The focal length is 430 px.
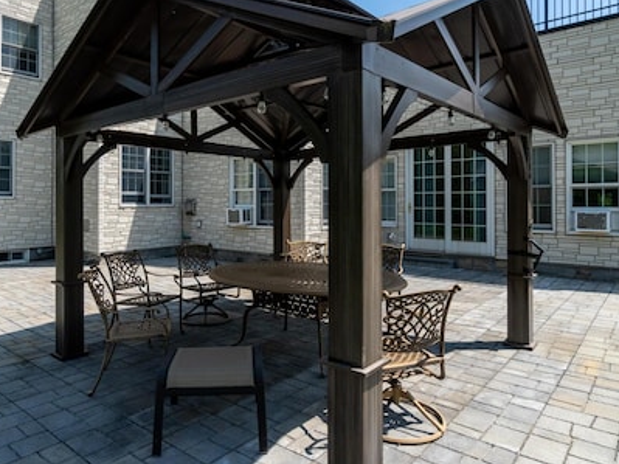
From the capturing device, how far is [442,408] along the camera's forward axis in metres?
3.50

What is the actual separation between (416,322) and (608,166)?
7348 mm

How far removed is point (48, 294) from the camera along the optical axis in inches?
282

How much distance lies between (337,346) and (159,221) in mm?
10232

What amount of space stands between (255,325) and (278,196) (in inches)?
85.3

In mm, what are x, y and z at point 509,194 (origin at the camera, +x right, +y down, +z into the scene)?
(2175, -427, 4948)

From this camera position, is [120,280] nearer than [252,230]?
Yes

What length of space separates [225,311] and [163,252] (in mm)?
6131

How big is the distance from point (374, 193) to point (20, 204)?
11.0m

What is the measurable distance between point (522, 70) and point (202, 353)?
3889 millimetres

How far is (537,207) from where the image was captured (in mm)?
9183

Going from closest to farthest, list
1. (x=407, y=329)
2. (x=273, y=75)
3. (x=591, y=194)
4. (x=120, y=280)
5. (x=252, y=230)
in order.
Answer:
(x=273, y=75), (x=407, y=329), (x=120, y=280), (x=591, y=194), (x=252, y=230)

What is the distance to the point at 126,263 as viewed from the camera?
19.2 ft

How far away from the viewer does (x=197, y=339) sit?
5108 mm

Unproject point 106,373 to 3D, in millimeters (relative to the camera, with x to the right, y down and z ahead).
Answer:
(-1896, 1300, 3971)

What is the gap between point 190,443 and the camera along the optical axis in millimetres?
2899

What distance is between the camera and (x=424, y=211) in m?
10.5

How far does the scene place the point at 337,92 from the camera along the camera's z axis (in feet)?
7.22

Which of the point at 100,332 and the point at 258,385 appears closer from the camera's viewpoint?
the point at 258,385

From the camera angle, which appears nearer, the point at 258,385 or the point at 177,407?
the point at 258,385

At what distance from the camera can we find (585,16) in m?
8.67

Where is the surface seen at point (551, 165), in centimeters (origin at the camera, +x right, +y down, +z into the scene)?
(476, -136, 896)

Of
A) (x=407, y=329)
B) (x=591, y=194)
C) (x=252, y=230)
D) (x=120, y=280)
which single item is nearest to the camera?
(x=407, y=329)
